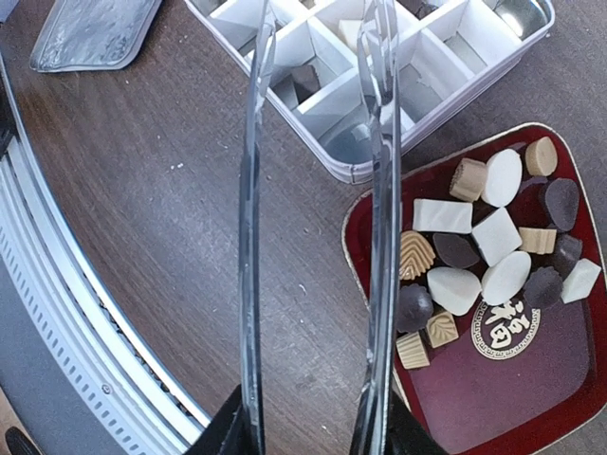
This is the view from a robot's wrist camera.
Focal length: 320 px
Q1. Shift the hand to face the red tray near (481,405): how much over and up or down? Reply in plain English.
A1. 127 mm right and 111 mm down, roughly.

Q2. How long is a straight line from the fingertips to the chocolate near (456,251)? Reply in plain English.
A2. Close to 129 mm.

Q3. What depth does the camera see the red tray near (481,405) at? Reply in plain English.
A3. That's 189 mm.

